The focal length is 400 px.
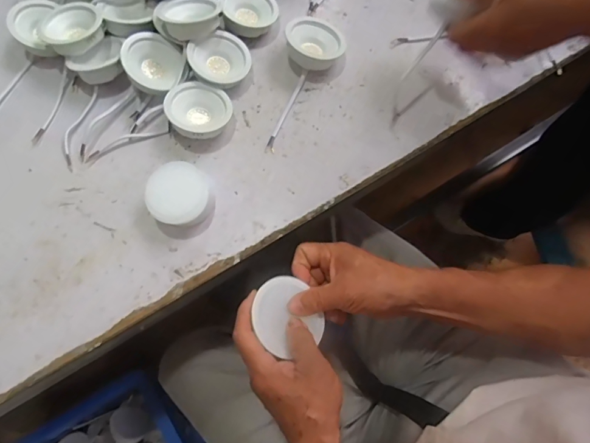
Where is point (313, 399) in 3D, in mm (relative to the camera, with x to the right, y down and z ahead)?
(14, 138, 314)

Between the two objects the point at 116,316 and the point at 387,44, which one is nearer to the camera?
the point at 116,316

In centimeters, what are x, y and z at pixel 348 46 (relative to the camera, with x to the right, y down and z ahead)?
(6.5, -21.3, 49.2)

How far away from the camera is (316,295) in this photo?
1.197 feet

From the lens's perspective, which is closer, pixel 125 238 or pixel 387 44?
pixel 125 238

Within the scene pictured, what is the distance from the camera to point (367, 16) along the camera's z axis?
0.511 m

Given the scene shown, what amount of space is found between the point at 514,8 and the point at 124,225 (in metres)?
0.433

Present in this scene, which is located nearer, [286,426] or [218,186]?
[286,426]

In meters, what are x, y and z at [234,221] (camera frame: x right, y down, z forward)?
(-0.065, 0.000, 0.435)

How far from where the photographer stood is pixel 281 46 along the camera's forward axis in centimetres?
49.7

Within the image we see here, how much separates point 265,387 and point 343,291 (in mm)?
103

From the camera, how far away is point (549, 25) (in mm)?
362

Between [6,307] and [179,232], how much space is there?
0.187 meters

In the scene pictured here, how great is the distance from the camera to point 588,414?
272mm

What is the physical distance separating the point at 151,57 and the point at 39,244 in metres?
0.242

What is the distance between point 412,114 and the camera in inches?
18.37

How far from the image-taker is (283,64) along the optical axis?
1.613 feet

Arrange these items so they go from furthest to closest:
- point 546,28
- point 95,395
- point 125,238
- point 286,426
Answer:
point 95,395, point 125,238, point 546,28, point 286,426

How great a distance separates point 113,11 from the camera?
0.486 m

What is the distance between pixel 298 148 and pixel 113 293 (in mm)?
251

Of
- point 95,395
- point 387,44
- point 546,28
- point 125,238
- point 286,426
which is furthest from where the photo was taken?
point 95,395

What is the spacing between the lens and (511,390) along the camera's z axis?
351 millimetres

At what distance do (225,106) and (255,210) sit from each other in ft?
0.406
